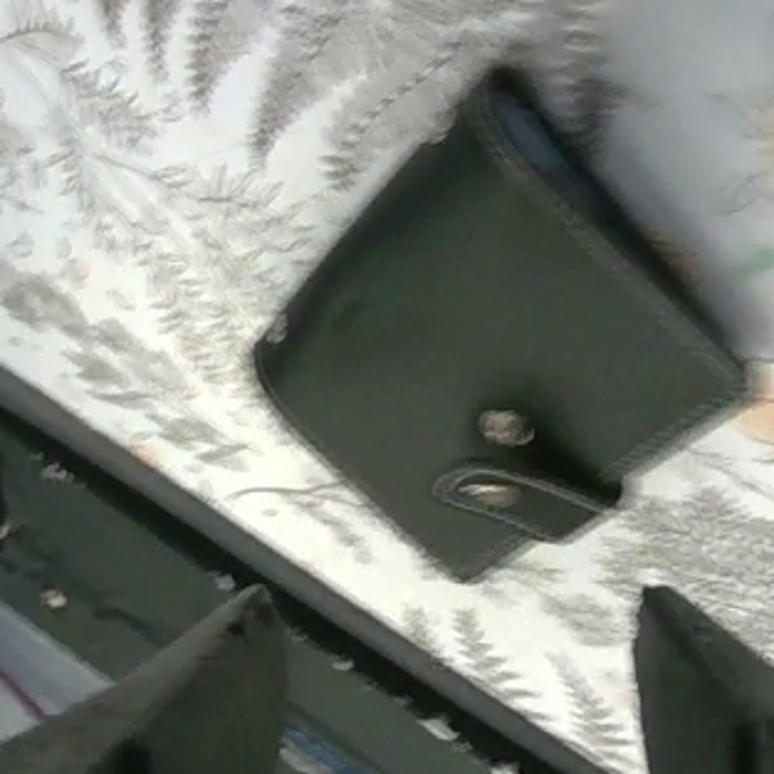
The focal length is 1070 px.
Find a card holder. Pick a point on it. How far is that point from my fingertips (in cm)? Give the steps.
Where the fingertips would meet: pixel (459, 609), depth: about 14.9 cm
Card holder: pixel (495, 359), depth: about 22.1 cm
Ahead = object depth - fingertip depth = 22.1 - 14.9 = 7.2 cm
Right of the fingertips: about 0.7 cm
Down from the fingertips: about -4.3 cm
Straight-line distance = sqrt(ahead^2 + right^2 + down^2) = sqrt(7.2^2 + 0.7^2 + (-4.3)^2) = 8.4 cm
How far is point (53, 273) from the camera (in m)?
0.31
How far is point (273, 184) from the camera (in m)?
0.25
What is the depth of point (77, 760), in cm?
8.7
